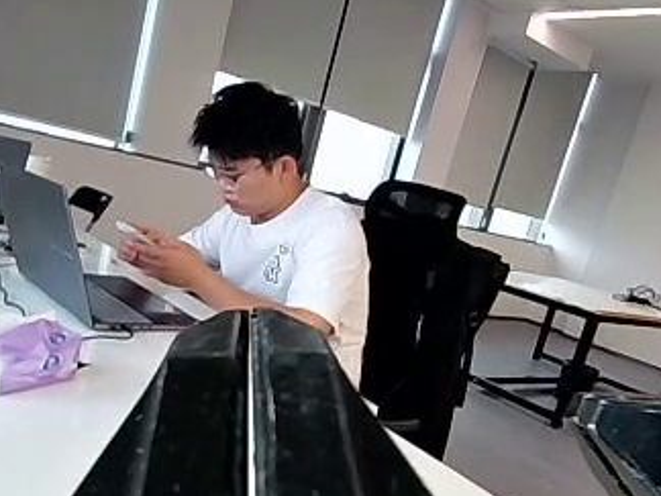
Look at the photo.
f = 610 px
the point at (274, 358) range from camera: 77 millimetres
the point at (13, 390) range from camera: 627 millimetres
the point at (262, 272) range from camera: 1301 millimetres
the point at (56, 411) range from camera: 614 millimetres
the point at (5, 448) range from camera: 519 millimetres
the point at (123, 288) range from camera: 1131 millimetres
